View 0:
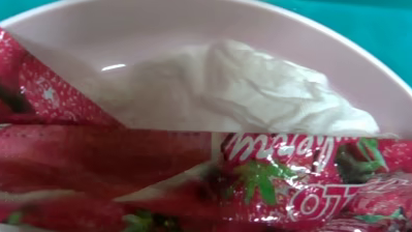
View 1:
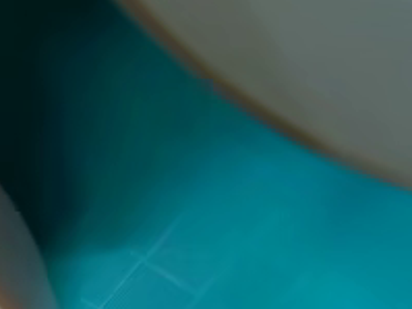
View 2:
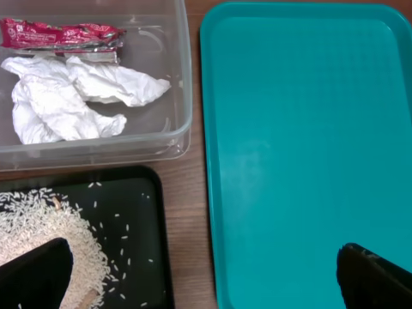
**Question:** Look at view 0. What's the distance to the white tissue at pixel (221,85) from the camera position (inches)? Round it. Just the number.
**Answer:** 4

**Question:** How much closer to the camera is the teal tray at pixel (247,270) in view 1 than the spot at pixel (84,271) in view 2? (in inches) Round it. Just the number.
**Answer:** 7

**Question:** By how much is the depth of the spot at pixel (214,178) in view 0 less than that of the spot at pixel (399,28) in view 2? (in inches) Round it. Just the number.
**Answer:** 13

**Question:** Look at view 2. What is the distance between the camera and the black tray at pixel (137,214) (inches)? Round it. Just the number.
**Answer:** 13

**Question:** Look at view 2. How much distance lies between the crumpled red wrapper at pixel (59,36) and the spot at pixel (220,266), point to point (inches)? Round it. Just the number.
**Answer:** 12

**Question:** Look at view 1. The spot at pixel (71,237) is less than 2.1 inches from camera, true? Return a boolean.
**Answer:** false

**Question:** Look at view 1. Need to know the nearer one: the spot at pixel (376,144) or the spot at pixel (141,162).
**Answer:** spot at pixel (376,144)

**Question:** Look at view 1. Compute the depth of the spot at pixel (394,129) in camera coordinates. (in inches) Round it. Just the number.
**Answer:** 3

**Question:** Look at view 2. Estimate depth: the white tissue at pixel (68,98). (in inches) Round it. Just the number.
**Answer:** 11

